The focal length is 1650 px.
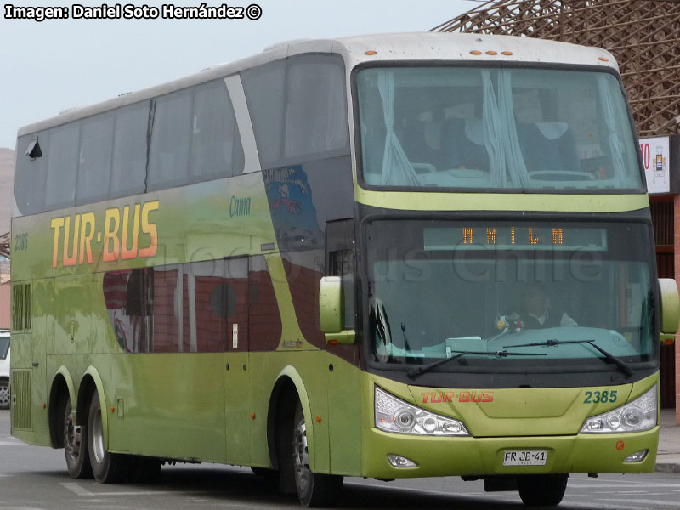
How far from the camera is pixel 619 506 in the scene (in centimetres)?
1476

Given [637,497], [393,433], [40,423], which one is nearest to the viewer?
[393,433]

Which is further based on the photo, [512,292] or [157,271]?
[157,271]

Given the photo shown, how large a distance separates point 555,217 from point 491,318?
39.3 inches

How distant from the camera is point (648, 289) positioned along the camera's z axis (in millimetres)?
13062

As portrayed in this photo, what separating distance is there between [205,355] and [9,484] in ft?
11.2

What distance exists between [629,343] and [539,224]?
1.17 meters

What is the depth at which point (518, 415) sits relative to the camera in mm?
12656

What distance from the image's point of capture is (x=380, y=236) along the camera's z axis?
41.9 feet

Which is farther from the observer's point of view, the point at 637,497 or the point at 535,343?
the point at 637,497

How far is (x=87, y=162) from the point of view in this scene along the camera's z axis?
760 inches

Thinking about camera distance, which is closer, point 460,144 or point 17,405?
point 460,144

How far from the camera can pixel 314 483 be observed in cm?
1380

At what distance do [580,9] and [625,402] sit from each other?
40978 mm

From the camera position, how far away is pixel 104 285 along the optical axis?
18734mm

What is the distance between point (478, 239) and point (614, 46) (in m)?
42.0

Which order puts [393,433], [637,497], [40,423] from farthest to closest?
[40,423], [637,497], [393,433]

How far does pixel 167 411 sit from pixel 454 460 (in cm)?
524

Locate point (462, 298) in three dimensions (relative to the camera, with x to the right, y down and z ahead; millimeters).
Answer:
(946, 337, 12703)

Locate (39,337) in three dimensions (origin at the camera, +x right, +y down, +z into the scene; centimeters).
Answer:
(-374, 103, 2052)

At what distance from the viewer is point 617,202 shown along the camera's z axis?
13.2 meters

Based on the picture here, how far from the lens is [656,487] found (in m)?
17.6

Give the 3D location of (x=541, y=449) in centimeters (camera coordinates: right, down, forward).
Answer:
(155, 149, 1269)
